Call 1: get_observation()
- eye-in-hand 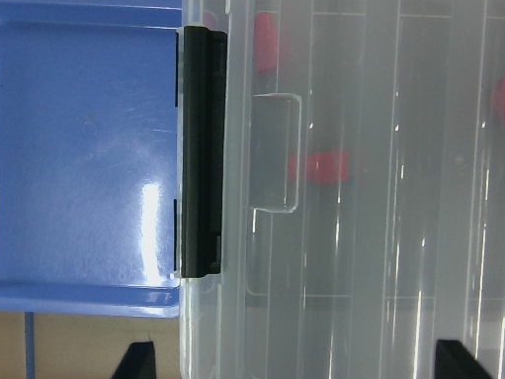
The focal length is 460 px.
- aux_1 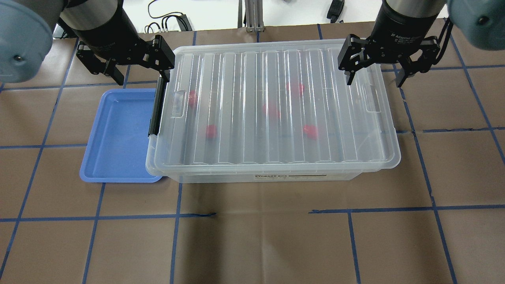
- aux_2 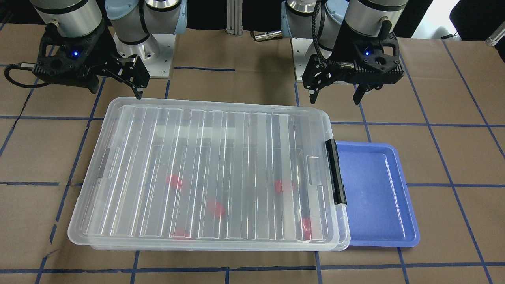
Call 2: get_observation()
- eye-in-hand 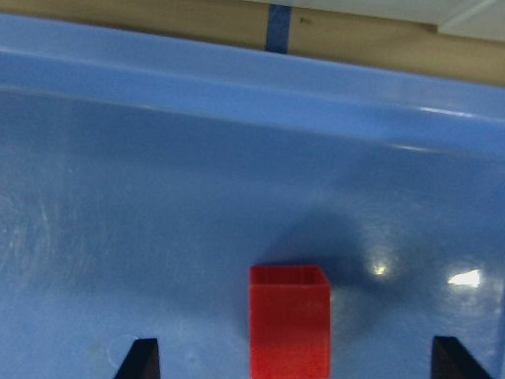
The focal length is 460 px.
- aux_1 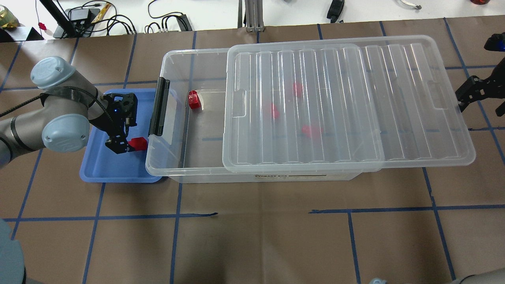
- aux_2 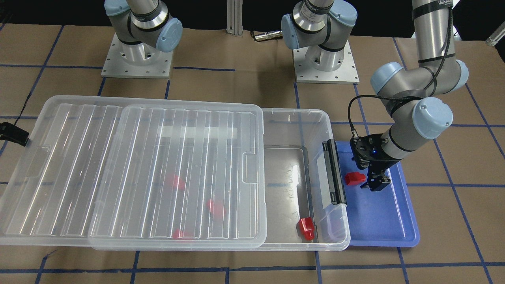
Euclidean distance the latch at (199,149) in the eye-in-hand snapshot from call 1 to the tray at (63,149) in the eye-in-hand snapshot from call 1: 0.242 m.
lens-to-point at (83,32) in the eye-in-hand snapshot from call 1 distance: 0.486 m.
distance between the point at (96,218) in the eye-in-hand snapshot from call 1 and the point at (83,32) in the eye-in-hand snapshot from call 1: 0.198 m.
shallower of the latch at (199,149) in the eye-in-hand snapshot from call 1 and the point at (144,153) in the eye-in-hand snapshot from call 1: The latch at (199,149) in the eye-in-hand snapshot from call 1.
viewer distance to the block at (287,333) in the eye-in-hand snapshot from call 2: 0.173 m.
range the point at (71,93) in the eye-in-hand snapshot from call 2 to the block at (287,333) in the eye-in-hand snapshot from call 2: 0.134 m.
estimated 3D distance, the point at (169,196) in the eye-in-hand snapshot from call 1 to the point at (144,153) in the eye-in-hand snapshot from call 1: 0.054 m.
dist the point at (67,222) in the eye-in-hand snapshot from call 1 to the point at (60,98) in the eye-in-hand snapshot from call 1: 0.133 m.
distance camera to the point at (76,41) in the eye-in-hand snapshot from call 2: 0.172 m.
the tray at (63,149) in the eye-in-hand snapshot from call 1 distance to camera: 0.496 m.
